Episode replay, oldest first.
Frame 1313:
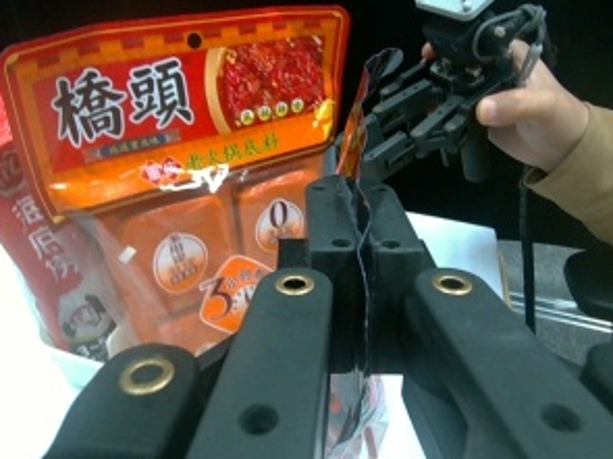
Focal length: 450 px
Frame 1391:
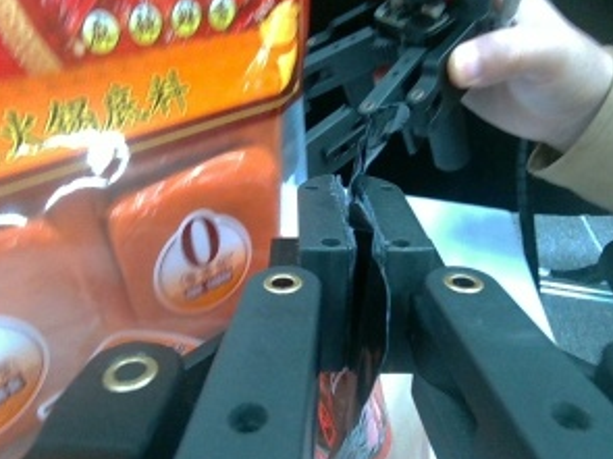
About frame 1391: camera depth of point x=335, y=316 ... 90 mm
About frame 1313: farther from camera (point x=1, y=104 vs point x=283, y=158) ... point x=283, y=158
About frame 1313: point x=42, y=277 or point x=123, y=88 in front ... point x=123, y=88
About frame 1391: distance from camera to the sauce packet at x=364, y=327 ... 92 mm
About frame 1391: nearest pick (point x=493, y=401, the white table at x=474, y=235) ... point x=493, y=401
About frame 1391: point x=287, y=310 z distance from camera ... 70 mm
